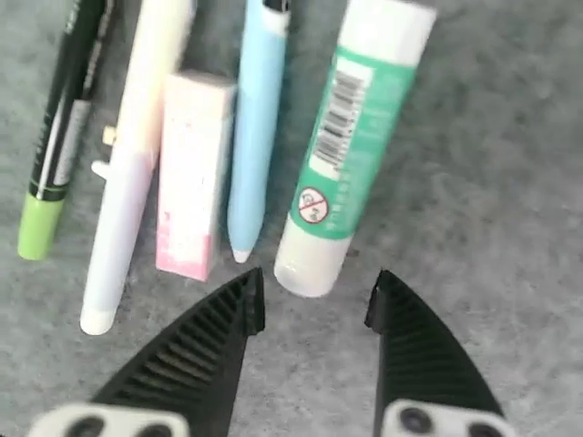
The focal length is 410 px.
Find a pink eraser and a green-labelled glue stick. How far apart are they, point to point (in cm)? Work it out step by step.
Pink eraser: pixel (191, 174), depth ≈ 11.3 cm
Green-labelled glue stick: pixel (351, 146), depth ≈ 10.2 cm
Offset in the image plane ≈ 4.3 cm
Depth offset = 11.3 - 10.2 = 1.1 cm
Total distance = √(offset in the image plane² + depth offset²) = √(4.3² + 1.1²) = 4.4 cm
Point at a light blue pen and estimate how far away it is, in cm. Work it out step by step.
Pixel: (255, 137)
Opposite edges: (235, 128), (275, 132)
Apparent size = √((275 - 235)² + (132 - 128)²) = 40 px
True size ≈ 1.1 cm
Distance from the camera = focal length · true size / apparent size = 410 · 1.1 / 40 = 11.3 cm
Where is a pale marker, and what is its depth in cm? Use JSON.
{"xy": [138, 174], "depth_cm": 11.9}
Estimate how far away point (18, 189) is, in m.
0.14
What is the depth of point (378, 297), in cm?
11.8
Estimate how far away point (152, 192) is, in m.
0.13
